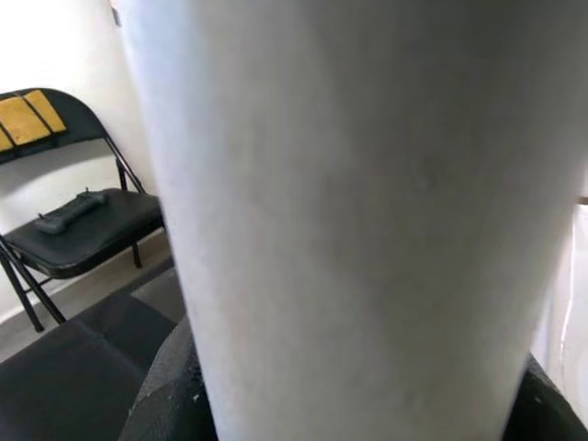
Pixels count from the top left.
Along the viewing direction, how far away is the leg @ (349, 202)?
Options: 2 inches | 4 inches
=> 2 inches
depth from camera for the spot at (405, 249)
Options: 4 inches | 1 inch | 2 inches
=> 2 inches
In terms of distance from the camera, does the spot at (373, 324) exceed the spot at (35, 240)?
Options: Yes | No
=> No
How much larger is the depth of the spot at (50, 137) than that of the spot at (370, 356)?
Options: 38 inches | 67 inches | 13 inches | 22 inches
=> 38 inches
what is distance of the spot at (513, 92) to the camera
Options: 2 inches | 3 inches | 4 inches
=> 2 inches
Is the gap between the camera and the spot at (395, 213) smaller than 4 inches?
Options: No | Yes
=> Yes
How far are the leg @ (349, 202) and the spot at (35, 240) from each other?
Options: 163 inches | 45 inches | 86 inches
=> 45 inches
